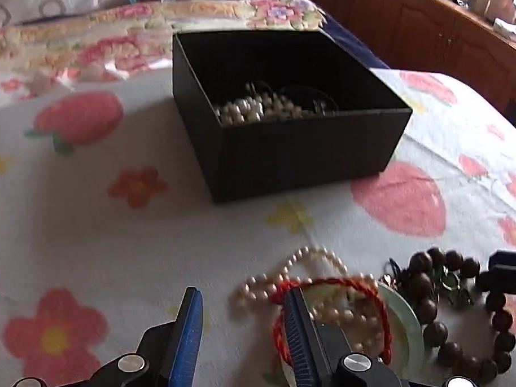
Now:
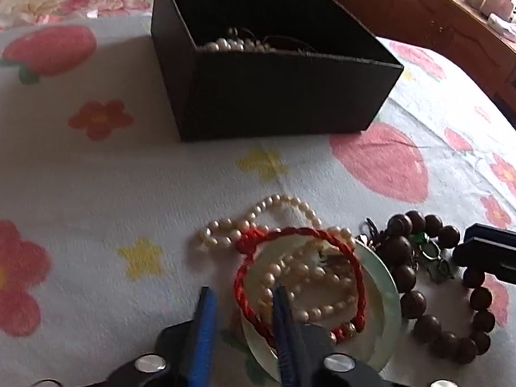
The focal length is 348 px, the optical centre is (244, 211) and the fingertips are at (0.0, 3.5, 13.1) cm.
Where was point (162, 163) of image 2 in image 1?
[199, 227]
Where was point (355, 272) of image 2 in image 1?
[380, 312]
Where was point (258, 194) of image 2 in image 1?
[289, 248]
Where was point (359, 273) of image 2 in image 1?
[384, 312]
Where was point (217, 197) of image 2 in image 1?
[252, 254]
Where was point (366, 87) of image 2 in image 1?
[379, 134]
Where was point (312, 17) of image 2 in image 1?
[323, 64]
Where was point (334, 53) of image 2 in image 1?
[347, 108]
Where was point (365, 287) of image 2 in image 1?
[390, 324]
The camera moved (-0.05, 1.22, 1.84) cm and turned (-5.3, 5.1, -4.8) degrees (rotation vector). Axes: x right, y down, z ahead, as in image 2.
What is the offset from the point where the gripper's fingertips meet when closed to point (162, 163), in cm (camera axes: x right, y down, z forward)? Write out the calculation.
Match in image 1: (199, 227)
Lens distortion: small
Corrected for the turn = (199, 227) rotated by (5.3, -5.1, 4.8) degrees = (167, 190)
Disparity in y = 190 - 163 = 27 px
Pixels from centre = 190 - 211 = -21 px
Depth = (focal length * move down - pixels from centre * move ahead) / disparity = (348 * 1.22 - (-21) * 1.84) / 27 = (424.56 - (-38.64)) / 27 = 463.2 / 27 = 17.2 cm
Right of the camera = (x - centre x) * depth / focal length = (162 - 244) * 17.2 / 348 = -4.1 cm
Down from the camera = (y - centre y) * depth / focal length = (163 - 211) * 17.2 / 348 = -2.4 cm
From the fingertips = (right, down, depth) - fingertips = (-4.1, -2.4, 17.2) - (0.0, 3.5, 13.1) = (-4.1, -5.9, 4.1) cm
If I closed now, would that point be between the fingertips? no
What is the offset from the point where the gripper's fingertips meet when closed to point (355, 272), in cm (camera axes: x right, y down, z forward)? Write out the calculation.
Match in image 1: (380, 312)
Lens distortion: too large to triangulate
Estimated depth ≈ 14.2 cm
Right of the camera ≈ 4.8 cm
Down from the camera ≈ 2.6 cm
From the fingertips = (right, down, depth) - fingertips = (4.8, 2.6, 14.2) - (0.0, 3.5, 13.1) = (4.8, -0.9, 1.1) cm
If I closed now, would that point be between the fingertips? maybe
